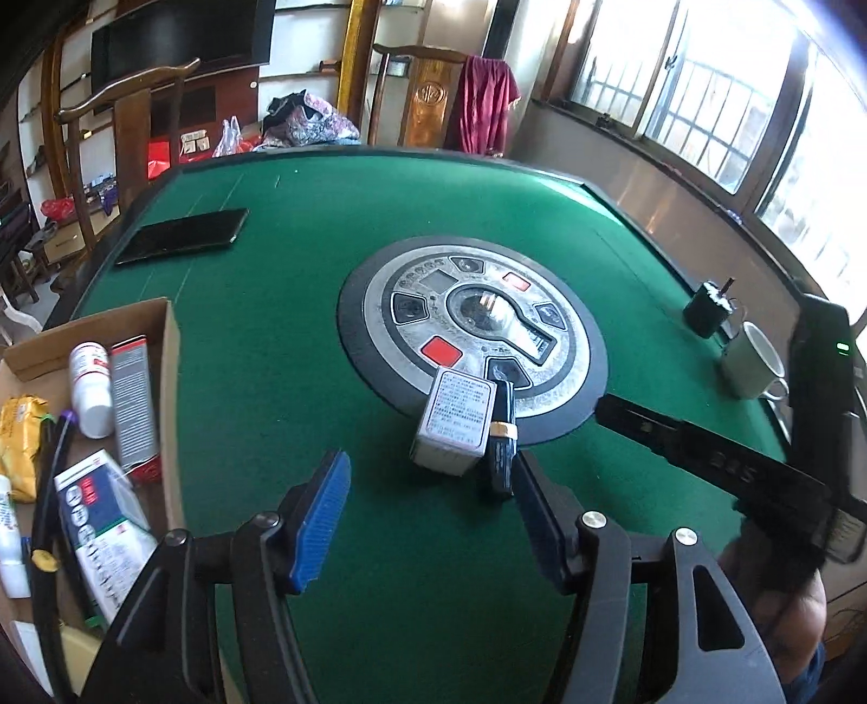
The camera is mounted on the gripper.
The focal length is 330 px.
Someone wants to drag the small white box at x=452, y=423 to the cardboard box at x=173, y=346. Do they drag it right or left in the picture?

Left.

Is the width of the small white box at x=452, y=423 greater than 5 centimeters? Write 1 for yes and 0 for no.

0

